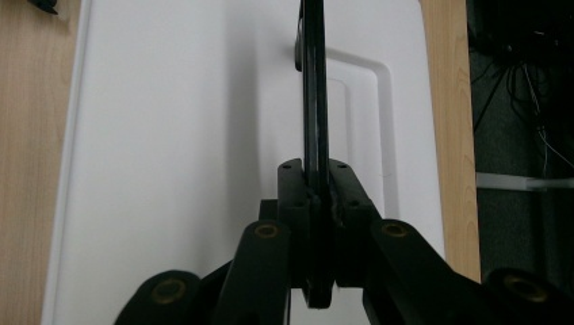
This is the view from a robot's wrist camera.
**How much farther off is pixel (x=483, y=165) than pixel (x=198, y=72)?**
1024 millimeters

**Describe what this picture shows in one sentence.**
A black gripper holds a thin, dark object above a large white panel on a wood-look table, with some cables visible off to the right.

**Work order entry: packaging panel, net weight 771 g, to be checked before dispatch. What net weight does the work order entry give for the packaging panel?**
The work order gives a net weight of 771 g.

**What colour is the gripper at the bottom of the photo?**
Black

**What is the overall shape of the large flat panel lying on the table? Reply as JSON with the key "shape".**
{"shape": "rectangle"}

